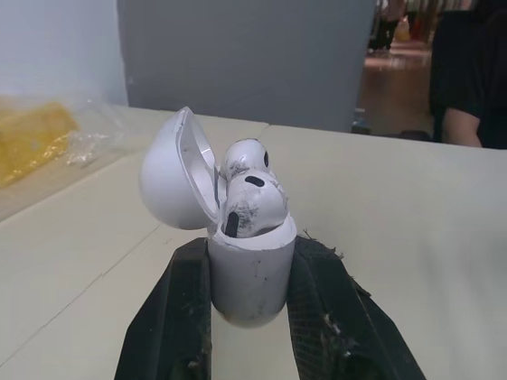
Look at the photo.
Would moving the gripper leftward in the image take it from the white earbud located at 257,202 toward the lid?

yes

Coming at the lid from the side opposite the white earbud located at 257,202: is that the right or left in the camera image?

left

